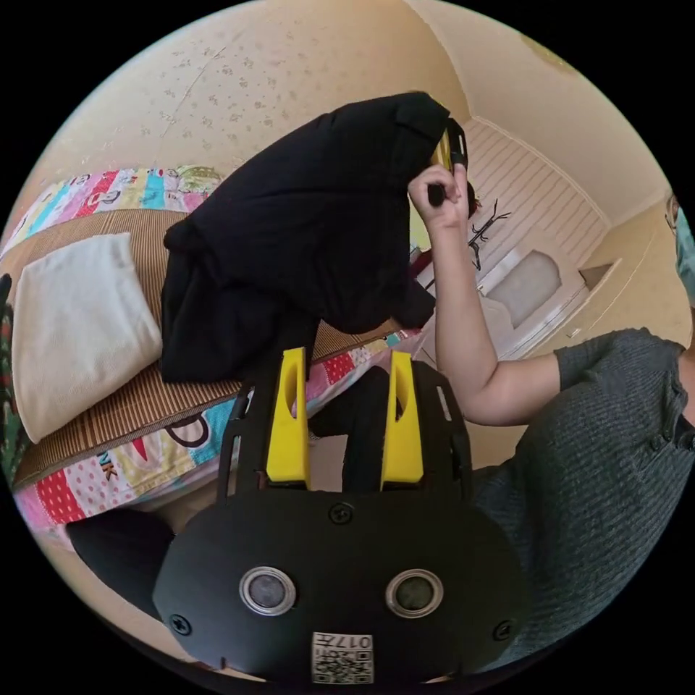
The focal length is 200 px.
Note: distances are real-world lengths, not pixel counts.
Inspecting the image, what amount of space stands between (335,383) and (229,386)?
0.297m

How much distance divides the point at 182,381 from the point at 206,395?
54 millimetres

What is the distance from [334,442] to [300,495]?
123.5 cm

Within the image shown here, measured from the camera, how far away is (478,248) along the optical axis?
6.684ft

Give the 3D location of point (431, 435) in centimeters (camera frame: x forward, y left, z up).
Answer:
(7.3, -3.2, -3.2)

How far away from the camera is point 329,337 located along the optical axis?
648 mm

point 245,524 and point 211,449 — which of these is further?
point 211,449

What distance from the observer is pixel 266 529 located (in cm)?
4.0

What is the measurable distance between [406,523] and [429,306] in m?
1.149

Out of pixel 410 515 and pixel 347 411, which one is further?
pixel 347 411

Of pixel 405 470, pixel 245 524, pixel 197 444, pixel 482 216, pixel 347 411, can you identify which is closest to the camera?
pixel 245 524

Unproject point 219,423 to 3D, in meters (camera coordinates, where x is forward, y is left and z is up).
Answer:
(0.319, 0.239, -0.128)

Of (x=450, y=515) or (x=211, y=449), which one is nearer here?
(x=450, y=515)

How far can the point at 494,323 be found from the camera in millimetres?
2251

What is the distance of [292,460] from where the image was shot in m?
0.065

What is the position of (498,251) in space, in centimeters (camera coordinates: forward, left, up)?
(193.1, -184.1, 127.0)

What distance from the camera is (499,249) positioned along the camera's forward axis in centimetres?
191.9

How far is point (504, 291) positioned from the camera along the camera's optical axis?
2063 mm

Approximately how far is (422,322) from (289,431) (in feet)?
3.674

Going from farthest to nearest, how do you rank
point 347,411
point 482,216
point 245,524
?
point 482,216 > point 347,411 > point 245,524

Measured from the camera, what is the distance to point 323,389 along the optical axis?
544 millimetres

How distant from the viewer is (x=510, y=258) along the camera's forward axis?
187.9 centimetres

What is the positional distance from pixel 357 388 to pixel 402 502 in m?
0.622
